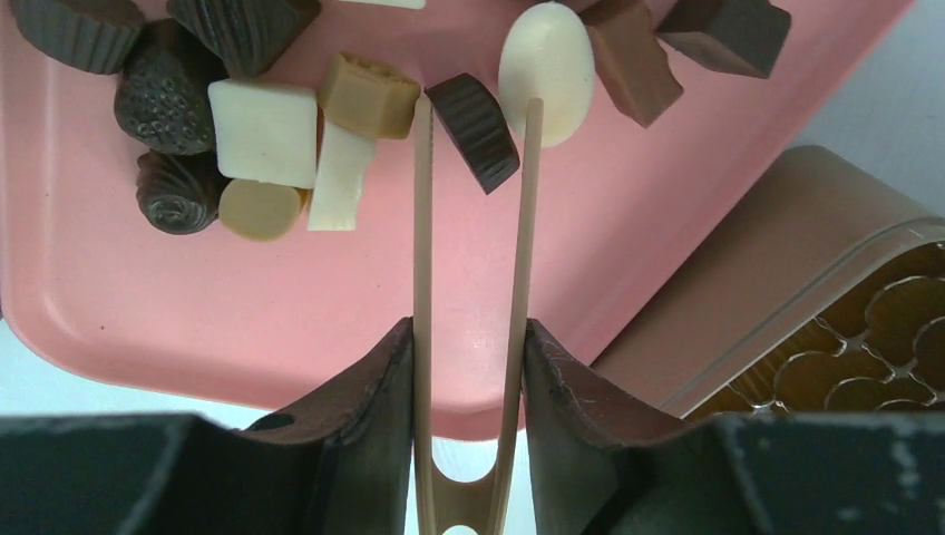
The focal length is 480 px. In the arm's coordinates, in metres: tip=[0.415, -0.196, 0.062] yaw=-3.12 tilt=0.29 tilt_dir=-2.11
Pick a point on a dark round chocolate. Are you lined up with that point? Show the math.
Dark round chocolate: at (182, 183)
Going straight down, the gripper lands at: (452, 246)
Offset right in the picture ≈ -0.080 m
Offset up in the picture ≈ 0.041 m
Picture right, in the arm's axes = (cos(yaw), sin(yaw)) = (cos(-3.12), sin(-3.12)) = (-1.000, -0.022)
Picture up, in the arm's axes = (-sin(yaw), cos(yaw)) = (0.022, -1.000)
Move = offset right × picture right + offset up × picture up = -0.080 × (-1.000, -0.022) + 0.041 × (0.022, -1.000) = (0.081, -0.039) m
Target = tip + move = (0.415, -0.196) + (0.081, -0.039) = (0.496, -0.235) m
Distance to move = √(0.081² + (-0.039)²) = 0.090 m
Lined up (within 0.02 m)? 0.090 ≥ 0.02, so no
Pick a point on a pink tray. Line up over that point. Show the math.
Pink tray: at (211, 317)
Going straight down, the gripper lands at: (452, 246)
Offset right in the picture ≈ -0.097 m
Offset up in the picture ≈ -0.023 m
Picture right, in the arm's axes = (cos(yaw), sin(yaw)) = (cos(-3.12), sin(-3.12)) = (-1.000, -0.022)
Picture up, in the arm's axes = (-sin(yaw), cos(yaw)) = (0.022, -1.000)
Move = offset right × picture right + offset up × picture up = -0.097 × (-1.000, -0.022) + (-0.023) × (0.022, -1.000) = (0.096, 0.025) m
Target = tip + move = (0.415, -0.196) + (0.096, 0.025) = (0.511, -0.171) m
Distance to move = √(0.096² + 0.025²) = 0.099 m
Lined up to begin with (within 0.02 m)? 0.099 ≥ 0.02, so no
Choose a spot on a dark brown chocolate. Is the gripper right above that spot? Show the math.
Dark brown chocolate: at (84, 32)
Going straight down, the gripper lands at: (452, 246)
Offset right in the picture ≈ -0.086 m
Offset up in the picture ≈ 0.082 m
Picture right, in the arm's axes = (cos(yaw), sin(yaw)) = (cos(-3.12), sin(-3.12)) = (-1.000, -0.022)
Picture up, in the arm's axes = (-sin(yaw), cos(yaw)) = (0.022, -1.000)
Move = offset right × picture right + offset up × picture up = -0.086 × (-1.000, -0.022) + 0.082 × (0.022, -1.000) = (0.088, -0.080) m
Target = tip + move = (0.415, -0.196) + (0.088, -0.080) = (0.503, -0.276) m
Distance to move = √(0.088² + (-0.080)²) = 0.119 m
Lined up (within 0.02 m)? 0.119 ≥ 0.02, so no
